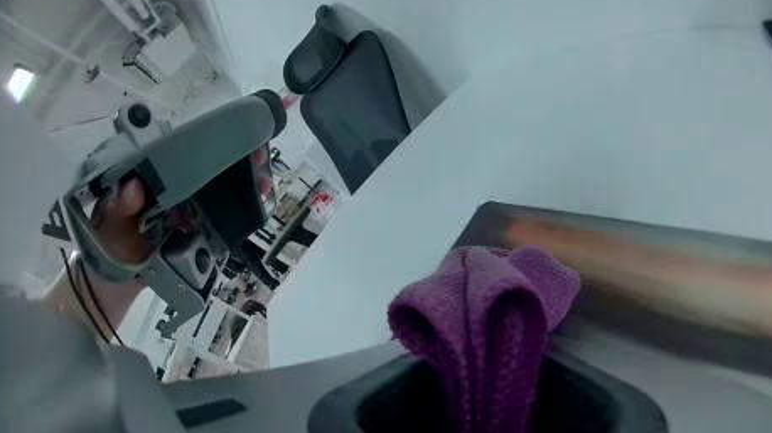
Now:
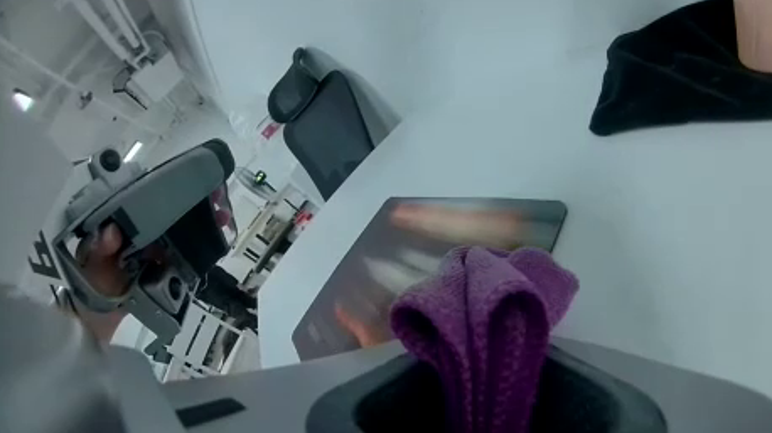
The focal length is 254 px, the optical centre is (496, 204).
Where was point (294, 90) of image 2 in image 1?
[315, 55]
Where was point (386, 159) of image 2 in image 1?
[446, 140]
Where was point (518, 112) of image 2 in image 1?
[681, 92]
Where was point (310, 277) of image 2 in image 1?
[349, 316]
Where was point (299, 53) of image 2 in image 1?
[323, 10]
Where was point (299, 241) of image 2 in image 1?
[321, 244]
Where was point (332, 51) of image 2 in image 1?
[363, 8]
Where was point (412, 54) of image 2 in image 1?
[475, 10]
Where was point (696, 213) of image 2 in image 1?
out of view
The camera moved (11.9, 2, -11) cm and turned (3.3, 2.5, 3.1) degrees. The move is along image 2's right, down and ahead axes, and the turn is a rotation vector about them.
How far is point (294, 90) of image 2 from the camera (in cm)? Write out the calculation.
In image 1: (315, 55)
Lens distortion: too large to triangulate
Depth ≈ 74.0 cm
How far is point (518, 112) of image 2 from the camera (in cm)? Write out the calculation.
In image 1: (681, 92)
Lens distortion: too large to triangulate
Depth ≈ 30.5 cm
